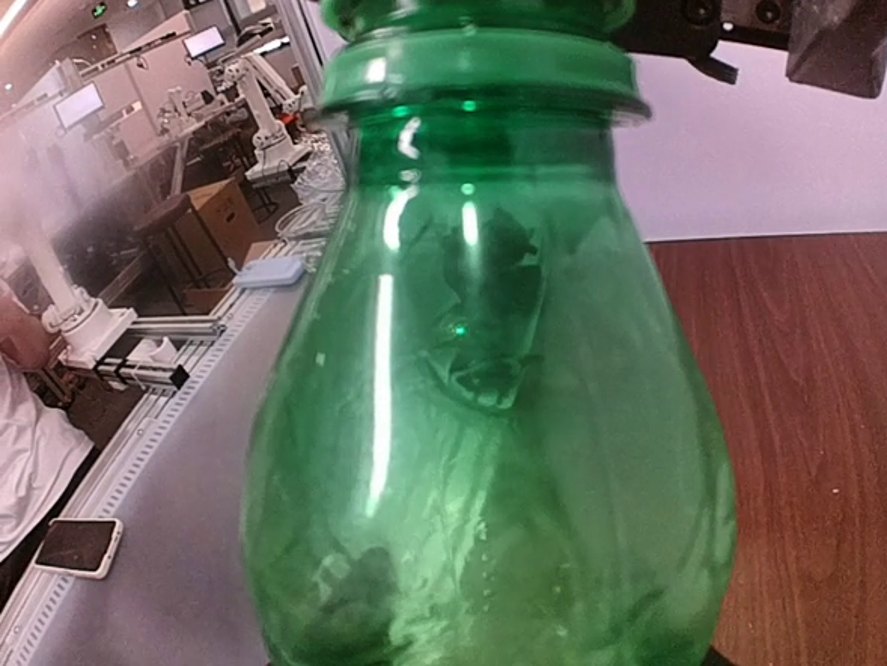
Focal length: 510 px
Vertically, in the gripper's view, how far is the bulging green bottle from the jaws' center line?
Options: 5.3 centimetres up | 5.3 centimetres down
5.3 centimetres up
